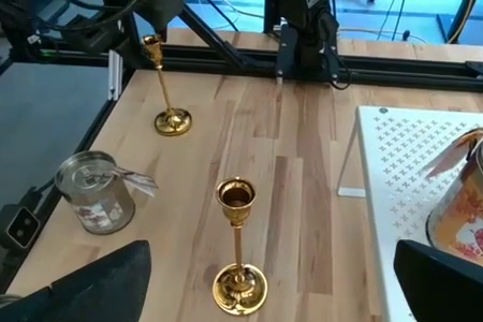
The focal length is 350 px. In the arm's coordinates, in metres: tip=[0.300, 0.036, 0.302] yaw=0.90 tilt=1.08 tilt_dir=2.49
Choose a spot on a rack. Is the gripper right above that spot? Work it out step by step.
Rack: pixel (401, 215)
Going straight down, the gripper lands: below the picture
Error right in the picture ≈ 0.123 m
Error up in the picture ≈ 0.133 m
Picture right, in the arm's axes = (cos(yaw), sin(yaw)) = (cos(0.90), sin(0.90)) = (0.622, 0.783)
Picture up, in the arm's axes = (-sin(yaw), cos(yaw)) = (-0.783, 0.622)
Move = error right × picture right + error up × picture up = 0.123 × (0.622, 0.783) + 0.133 × (-0.783, 0.622) = (-0.028, 0.179) m
Target = tip + move = (0.300, 0.036) + (-0.028, 0.179) = (0.272, 0.215) m
Distance to move = √((-0.028)² + 0.179²) = 0.181 m
Lined up (within 0.02 m)? 0.181 ≥ 0.02, so no
